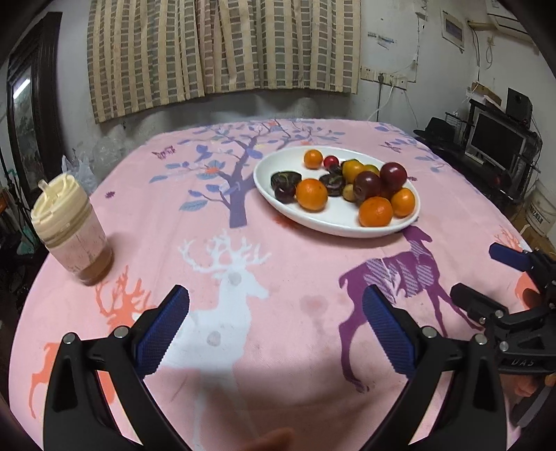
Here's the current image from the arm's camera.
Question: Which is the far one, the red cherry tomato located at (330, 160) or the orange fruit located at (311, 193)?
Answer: The red cherry tomato.

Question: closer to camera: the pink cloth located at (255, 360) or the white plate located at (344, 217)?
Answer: The pink cloth.

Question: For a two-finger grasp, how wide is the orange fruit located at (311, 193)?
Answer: 40 mm.

